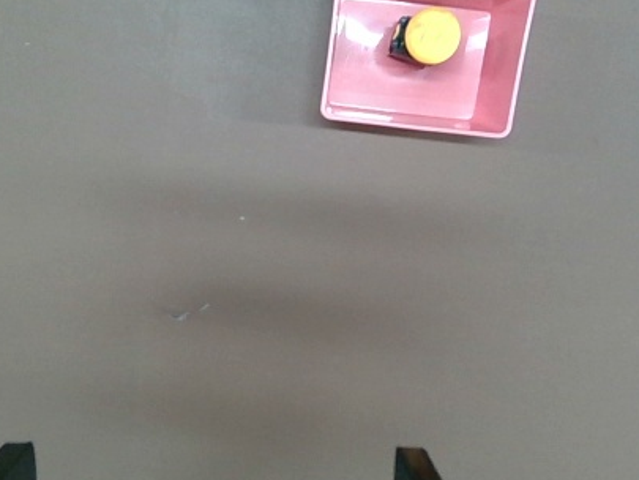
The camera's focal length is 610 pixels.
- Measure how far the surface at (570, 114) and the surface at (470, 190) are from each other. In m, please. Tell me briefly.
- About 0.104 m, straight-line.
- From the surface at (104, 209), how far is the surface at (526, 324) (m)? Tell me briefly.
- 0.402 m
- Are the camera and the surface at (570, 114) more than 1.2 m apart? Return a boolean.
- false
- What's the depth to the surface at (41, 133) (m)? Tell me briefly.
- Looks like 0.516 m.
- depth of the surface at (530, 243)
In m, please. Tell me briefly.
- About 0.570 m from the camera.
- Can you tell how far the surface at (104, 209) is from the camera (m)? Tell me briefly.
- 0.535 m, roughly.
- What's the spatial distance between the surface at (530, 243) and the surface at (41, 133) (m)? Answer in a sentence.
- It comes to 0.448 m.
